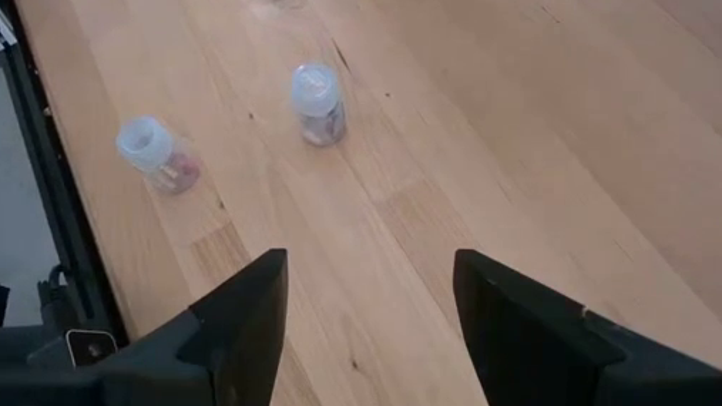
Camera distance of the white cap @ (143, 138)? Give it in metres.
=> About 0.300 metres.
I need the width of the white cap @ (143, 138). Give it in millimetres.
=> About 36 millimetres.
